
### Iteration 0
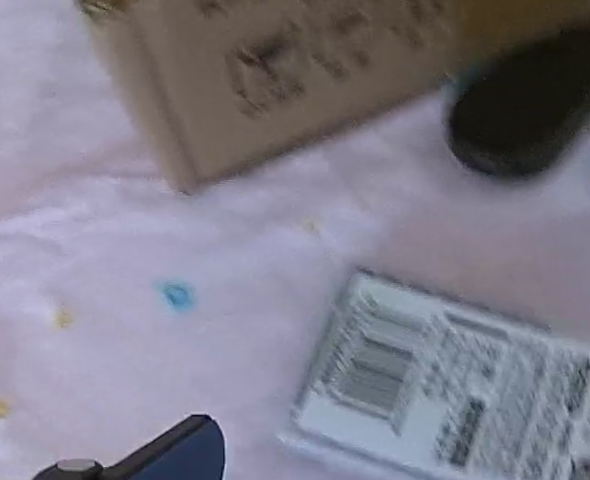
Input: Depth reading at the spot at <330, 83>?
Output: 19.8 centimetres
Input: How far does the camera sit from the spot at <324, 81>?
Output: 19.6 centimetres
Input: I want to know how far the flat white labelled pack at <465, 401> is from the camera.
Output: 16.2 centimetres

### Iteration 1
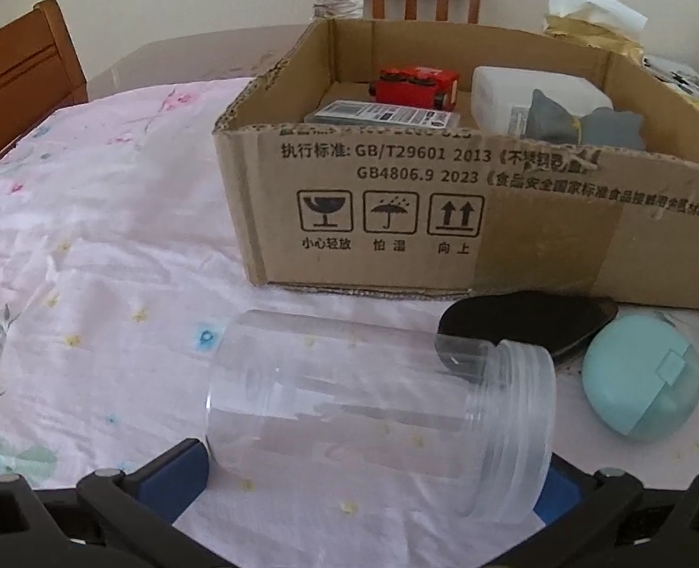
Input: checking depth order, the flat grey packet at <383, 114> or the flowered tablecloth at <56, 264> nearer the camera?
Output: The flowered tablecloth
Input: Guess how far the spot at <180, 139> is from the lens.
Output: 31.7 centimetres
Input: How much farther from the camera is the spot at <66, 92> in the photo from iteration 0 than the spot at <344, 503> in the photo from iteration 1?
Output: 11.4 centimetres
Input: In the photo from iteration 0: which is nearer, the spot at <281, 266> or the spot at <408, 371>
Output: The spot at <408, 371>
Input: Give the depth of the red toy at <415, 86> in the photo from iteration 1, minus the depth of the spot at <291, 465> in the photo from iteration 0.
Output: 11.9 centimetres
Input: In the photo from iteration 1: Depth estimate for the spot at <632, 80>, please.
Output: 28.9 centimetres
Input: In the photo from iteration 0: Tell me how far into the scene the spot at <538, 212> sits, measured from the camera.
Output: 19.6 centimetres
